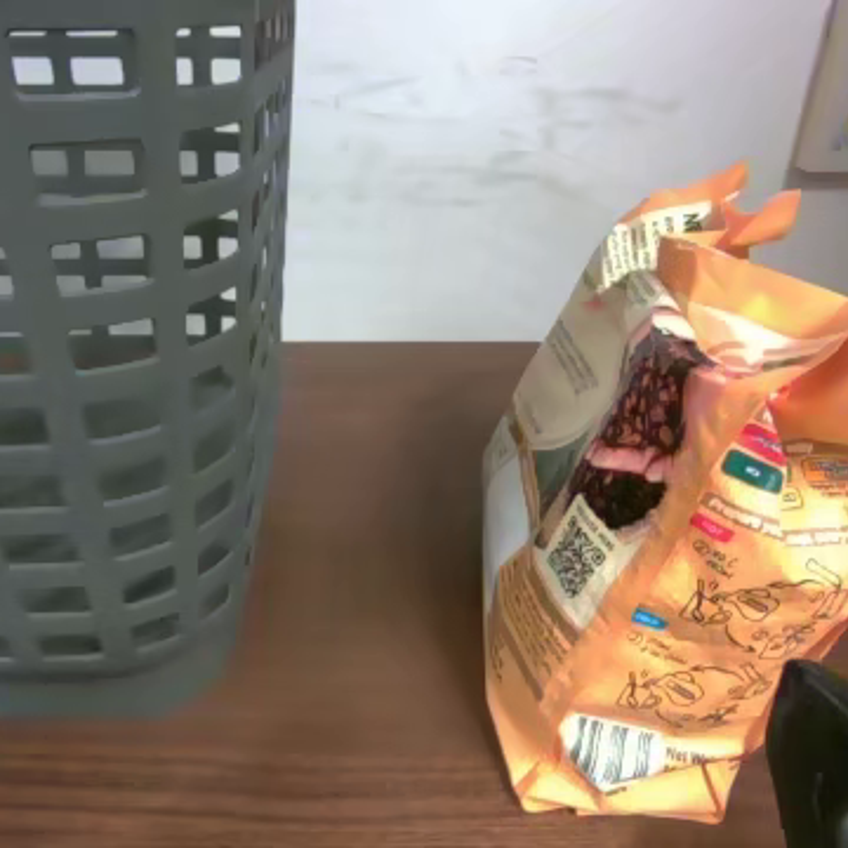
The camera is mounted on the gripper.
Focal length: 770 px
The approach depth from the fingertips to the orange snack bag @ (696, 519) is about 0.110 m.
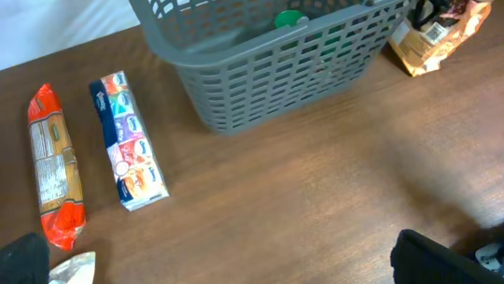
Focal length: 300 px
The approach depth from the fingertips to the container @ (278, 77) is about 0.371 m.
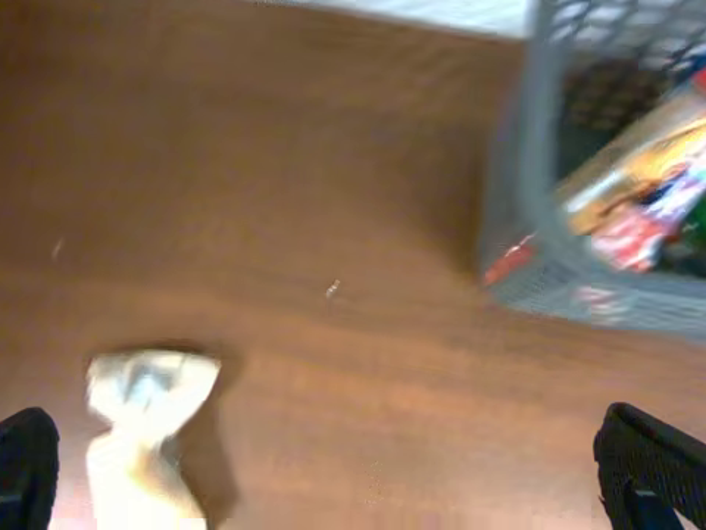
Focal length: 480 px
The approach depth from the fingertips to the container @ (650, 280) is about 0.160 m.
